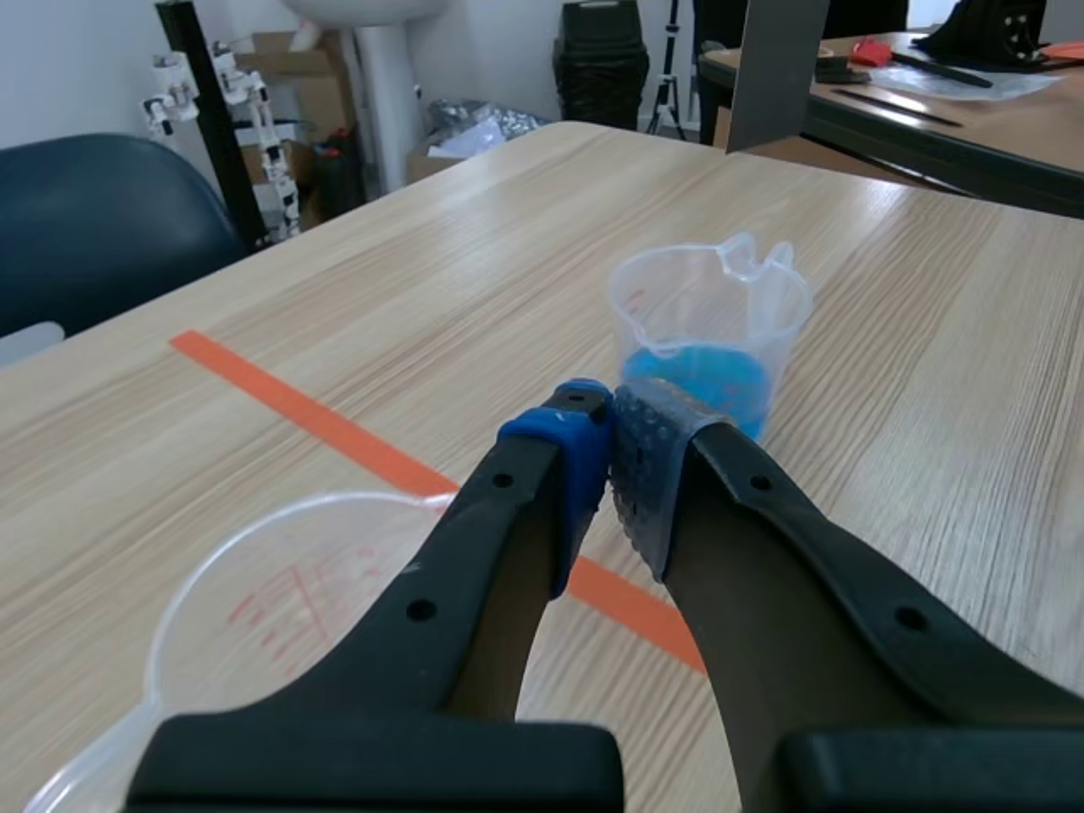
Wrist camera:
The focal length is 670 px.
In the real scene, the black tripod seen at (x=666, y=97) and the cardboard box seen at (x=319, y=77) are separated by 117 centimetres, point to point.
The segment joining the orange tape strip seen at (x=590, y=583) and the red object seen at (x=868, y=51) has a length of 102 centimetres.
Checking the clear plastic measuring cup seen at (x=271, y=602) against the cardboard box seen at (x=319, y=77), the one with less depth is the clear plastic measuring cup.
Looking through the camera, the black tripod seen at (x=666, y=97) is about 230 centimetres away.
